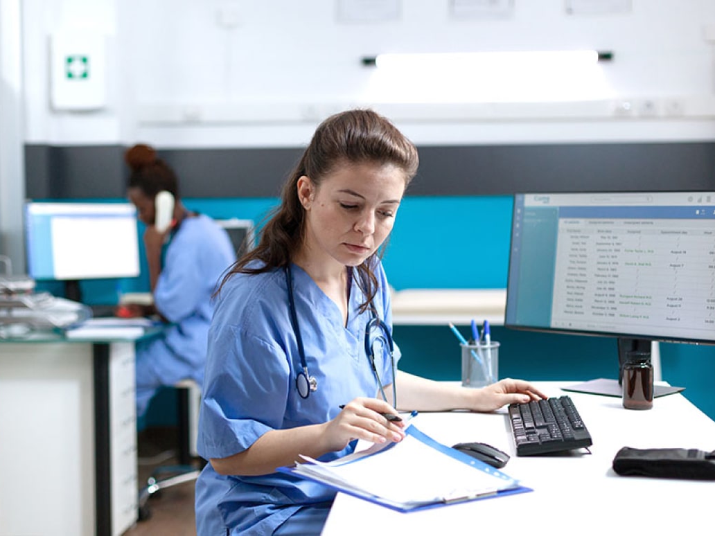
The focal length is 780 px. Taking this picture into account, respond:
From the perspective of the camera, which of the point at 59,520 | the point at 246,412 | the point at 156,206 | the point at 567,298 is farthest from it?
the point at 156,206

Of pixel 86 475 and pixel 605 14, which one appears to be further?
pixel 605 14

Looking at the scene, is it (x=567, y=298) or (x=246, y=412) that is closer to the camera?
(x=246, y=412)

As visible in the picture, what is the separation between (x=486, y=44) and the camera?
378cm

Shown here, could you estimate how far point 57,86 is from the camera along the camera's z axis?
3656 mm

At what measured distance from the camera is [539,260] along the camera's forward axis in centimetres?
172

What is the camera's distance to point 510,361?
344 centimetres

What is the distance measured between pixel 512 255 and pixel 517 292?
83mm

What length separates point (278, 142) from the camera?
151 inches

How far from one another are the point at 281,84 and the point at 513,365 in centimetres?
176

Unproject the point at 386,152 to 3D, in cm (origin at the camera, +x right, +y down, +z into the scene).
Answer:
(5, -19, 128)

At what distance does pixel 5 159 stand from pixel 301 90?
1406 mm

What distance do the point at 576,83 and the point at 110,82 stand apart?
7.24 ft

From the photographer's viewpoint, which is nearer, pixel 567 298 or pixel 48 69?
pixel 567 298

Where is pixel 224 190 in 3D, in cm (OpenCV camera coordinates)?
(-65, -38, 385)

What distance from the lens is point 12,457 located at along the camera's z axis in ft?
8.02

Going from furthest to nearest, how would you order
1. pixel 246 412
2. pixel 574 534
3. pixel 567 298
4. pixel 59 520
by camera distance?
pixel 59 520
pixel 567 298
pixel 246 412
pixel 574 534

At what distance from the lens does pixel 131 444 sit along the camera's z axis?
2.63 metres

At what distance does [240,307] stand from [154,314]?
1.95 meters

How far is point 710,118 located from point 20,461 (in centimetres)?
320

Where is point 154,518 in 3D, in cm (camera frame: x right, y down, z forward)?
(-73, 90, 282)

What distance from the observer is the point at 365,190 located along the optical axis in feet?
4.14

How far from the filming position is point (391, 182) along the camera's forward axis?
4.21 ft
